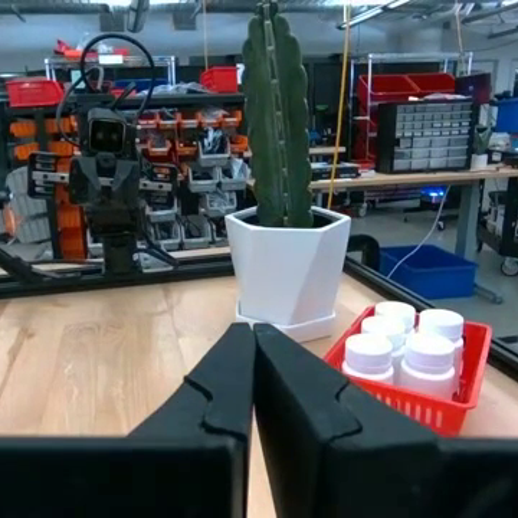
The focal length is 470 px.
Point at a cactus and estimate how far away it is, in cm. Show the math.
Pixel: (274, 72)
Endpoints: (246, 116), (306, 113)
Size in the image = √((306 - 246)² + (116 - 113)²) = 60 px
True size ≈ 6.5 cm
Distance from the camera = focal length × true size / size in the image = 470 × 6.5 / 60 = 50.9 cm
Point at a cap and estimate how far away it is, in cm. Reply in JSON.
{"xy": [439, 321], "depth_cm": 40.3}
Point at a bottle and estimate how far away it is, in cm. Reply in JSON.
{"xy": [426, 371], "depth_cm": 36.8}
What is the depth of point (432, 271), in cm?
269.0
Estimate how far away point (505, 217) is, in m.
3.02
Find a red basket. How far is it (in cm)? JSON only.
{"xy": [436, 412], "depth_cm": 32.7}
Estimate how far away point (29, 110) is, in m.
2.53
